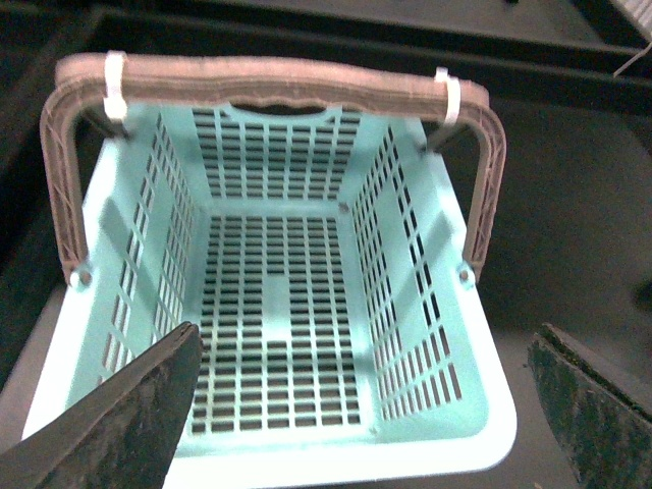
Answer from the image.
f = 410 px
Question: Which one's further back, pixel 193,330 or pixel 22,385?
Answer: Pixel 22,385

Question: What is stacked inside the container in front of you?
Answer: Nothing, it's empty.

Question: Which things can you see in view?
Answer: I can see a pale green slotted basket with a brownish-pink handle on a dark surface, and my two dark gripper fingers.

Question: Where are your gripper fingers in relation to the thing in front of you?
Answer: One finger is at its lower left and the other is at its lower right.

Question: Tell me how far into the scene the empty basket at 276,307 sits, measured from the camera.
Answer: 47.9 cm

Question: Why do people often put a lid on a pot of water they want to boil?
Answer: To keep heat in so it boils faster.

